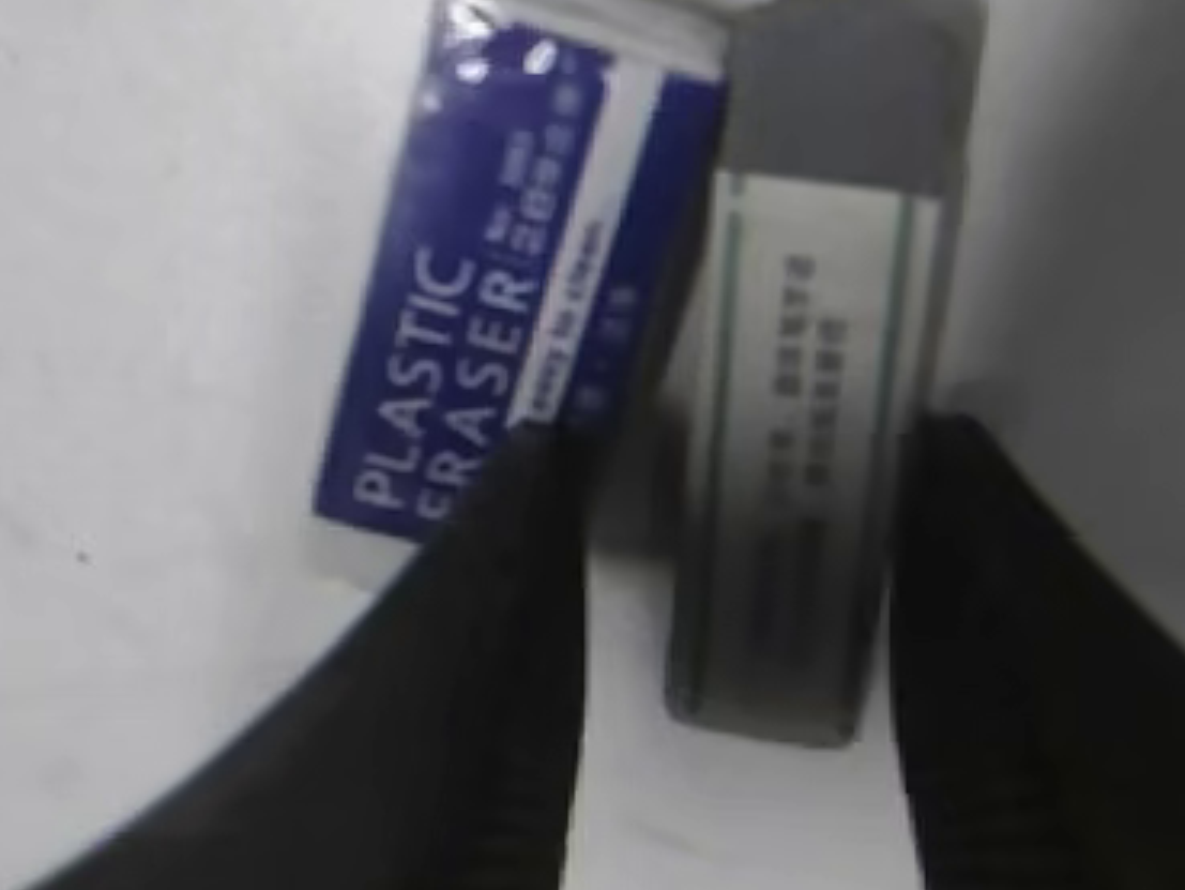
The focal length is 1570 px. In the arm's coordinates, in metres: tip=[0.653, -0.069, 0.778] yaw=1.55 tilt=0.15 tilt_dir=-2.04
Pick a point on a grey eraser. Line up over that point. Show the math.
Grey eraser: pixel (810, 396)
Spot straight below the gripper: (743, 551)
Offset right in the image ≈ 0.006 m
Offset up in the image ≈ 0.018 m
Image right, in the arm's axes = (cos(yaw), sin(yaw)) = (cos(1.55), sin(1.55)) = (0.021, 1.000)
Image up, in the arm's axes = (-sin(yaw), cos(yaw)) = (-1.000, 0.021)
Move = offset right · image right + offset up · image up = 0.006 · (0.021, 1.000) + 0.018 · (-1.000, 0.021) = (-0.018, 0.006) m
Target = tip + move = (0.653, -0.069) + (-0.018, 0.006) = (0.635, -0.063) m
Distance to move = √((-0.018)² + 0.006²) = 0.019 m
Lined up before the move (within 0.02 m)? 0.019 < 0.02, so yes
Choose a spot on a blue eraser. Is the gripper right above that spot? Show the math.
Blue eraser: pixel (515, 300)
Spot straight below the gripper: (743, 551)
Offset right in the image ≈ -0.015 m
Offset up in the image ≈ 0.024 m
Image right, in the arm's axes = (cos(yaw), sin(yaw)) = (cos(1.55), sin(1.55)) = (0.021, 1.000)
Image up, in the arm's axes = (-sin(yaw), cos(yaw)) = (-1.000, 0.021)
Move = offset right · image right + offset up · image up = -0.015 · (0.021, 1.000) + 0.024 · (-1.000, 0.021) = (-0.024, -0.014) m
Target = tip + move = (0.653, -0.069) + (-0.024, -0.014) = (0.629, -0.083) m
Distance to move = √((-0.024)² + (-0.014)²) = 0.028 m
Lined up (within 0.02 m)? 0.028 ≥ 0.02, so no
